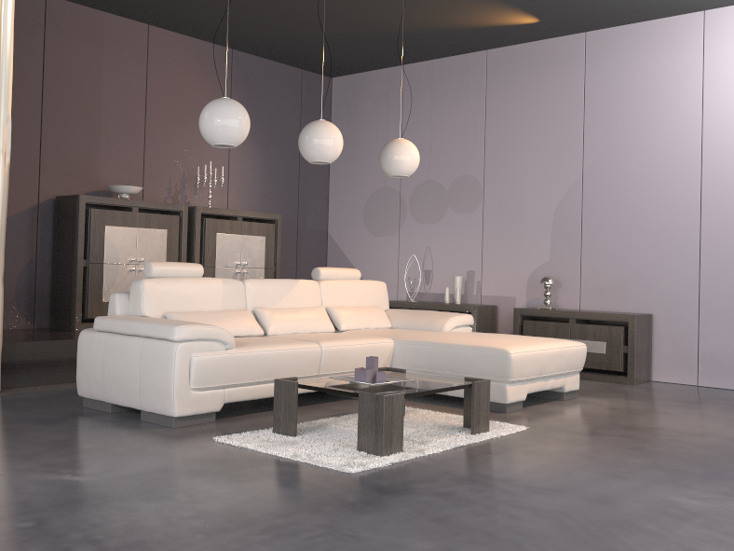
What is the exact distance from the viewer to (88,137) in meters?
6.86

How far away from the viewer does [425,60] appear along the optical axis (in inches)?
329

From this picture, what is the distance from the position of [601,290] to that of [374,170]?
280 cm

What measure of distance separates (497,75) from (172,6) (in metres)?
3.08

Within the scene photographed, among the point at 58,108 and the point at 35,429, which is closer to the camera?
the point at 35,429

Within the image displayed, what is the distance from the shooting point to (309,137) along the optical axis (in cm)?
544

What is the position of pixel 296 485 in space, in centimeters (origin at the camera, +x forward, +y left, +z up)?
(320, 27, -81)

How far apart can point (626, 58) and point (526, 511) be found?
5.17 m

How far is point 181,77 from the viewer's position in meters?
7.59

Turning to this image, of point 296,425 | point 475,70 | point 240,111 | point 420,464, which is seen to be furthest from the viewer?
point 475,70

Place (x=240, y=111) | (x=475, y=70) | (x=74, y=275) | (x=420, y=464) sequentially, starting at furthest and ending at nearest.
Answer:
(x=475, y=70) → (x=74, y=275) → (x=240, y=111) → (x=420, y=464)

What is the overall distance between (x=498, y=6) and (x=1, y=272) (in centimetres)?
428

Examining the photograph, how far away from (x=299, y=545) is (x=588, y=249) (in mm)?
5331

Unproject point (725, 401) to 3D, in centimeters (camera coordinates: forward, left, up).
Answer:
(590, -250, -87)

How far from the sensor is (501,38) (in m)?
7.56

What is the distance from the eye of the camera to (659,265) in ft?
22.6

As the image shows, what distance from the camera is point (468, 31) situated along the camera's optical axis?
24.1ft

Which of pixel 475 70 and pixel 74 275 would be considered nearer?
pixel 74 275

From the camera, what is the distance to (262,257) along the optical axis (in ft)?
25.9

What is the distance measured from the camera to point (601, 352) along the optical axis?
266 inches

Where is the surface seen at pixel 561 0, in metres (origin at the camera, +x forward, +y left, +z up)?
(6.48, -1.52, 2.16)

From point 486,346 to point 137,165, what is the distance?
12.4ft

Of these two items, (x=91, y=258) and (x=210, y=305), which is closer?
(x=210, y=305)
